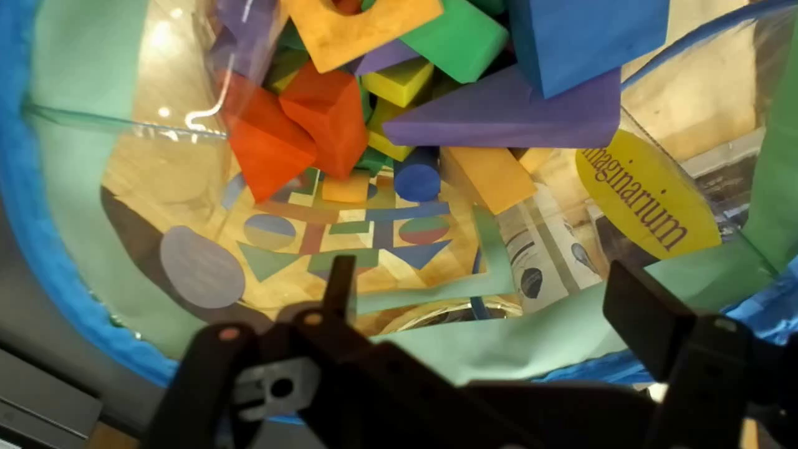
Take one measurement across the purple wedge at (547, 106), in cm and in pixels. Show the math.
Physical size ≈ 12.1 cm
Opposite edges: (423, 104), (619, 108)
Size in pixels = √((619 − 423)² + (108 − 104)²) = 196 px
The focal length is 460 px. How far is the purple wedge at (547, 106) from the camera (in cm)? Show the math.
Depth = focal length × physical size / size in pixels = 460 × 12.1 / 196 = 28.4 cm
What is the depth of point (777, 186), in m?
0.204
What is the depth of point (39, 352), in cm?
203.7
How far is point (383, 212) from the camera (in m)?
0.362
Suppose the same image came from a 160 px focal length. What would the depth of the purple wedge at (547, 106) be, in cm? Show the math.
Depth = focal length × physical size / size in pixels = 160 × 12.1 / 196 = 9.9 cm
